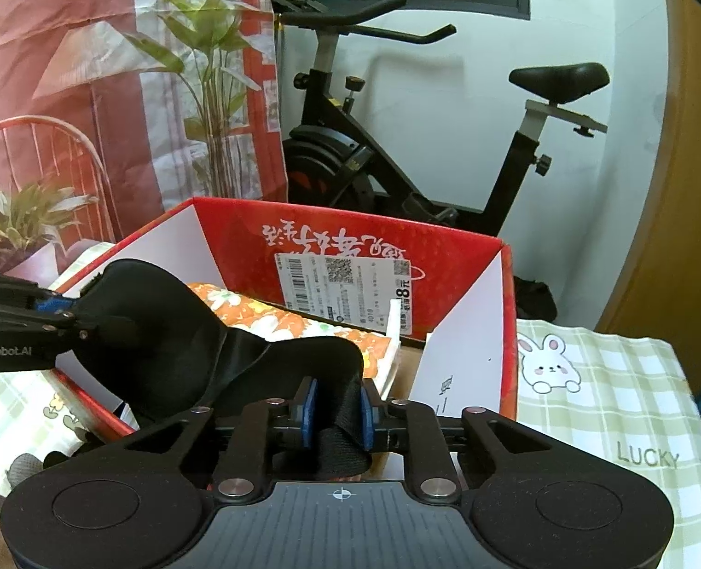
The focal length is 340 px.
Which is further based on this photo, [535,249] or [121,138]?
[535,249]

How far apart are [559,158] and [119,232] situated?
1.21 m

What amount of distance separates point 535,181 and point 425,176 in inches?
15.16

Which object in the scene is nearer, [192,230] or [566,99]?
[192,230]

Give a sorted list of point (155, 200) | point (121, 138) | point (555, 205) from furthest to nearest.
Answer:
1. point (555, 205)
2. point (155, 200)
3. point (121, 138)

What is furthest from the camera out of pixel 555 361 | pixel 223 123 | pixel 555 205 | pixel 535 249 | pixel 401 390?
pixel 535 249

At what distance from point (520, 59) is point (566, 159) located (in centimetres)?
34.4

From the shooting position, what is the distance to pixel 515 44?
2.535 feet

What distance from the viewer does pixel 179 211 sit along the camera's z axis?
317 mm

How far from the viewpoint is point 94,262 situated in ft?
0.75

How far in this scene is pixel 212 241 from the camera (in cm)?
34.9

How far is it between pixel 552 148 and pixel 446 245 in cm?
92.7

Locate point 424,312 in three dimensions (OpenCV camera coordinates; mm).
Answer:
(65, 24, 299)

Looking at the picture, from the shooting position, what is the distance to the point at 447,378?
0.683 feet

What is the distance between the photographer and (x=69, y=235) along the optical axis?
0.48 m

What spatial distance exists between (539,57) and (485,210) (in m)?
0.56

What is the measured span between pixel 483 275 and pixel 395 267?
74 mm

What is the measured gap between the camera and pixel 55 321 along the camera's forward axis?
12.7cm

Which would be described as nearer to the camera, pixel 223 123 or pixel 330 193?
pixel 223 123

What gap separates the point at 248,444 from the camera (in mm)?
69

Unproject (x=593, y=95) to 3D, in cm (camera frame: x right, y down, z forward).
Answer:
(73.3, -58.3, 72.4)

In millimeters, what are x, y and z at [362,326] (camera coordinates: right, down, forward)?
(11, 41, 331)

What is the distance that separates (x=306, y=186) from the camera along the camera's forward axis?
1.06 meters
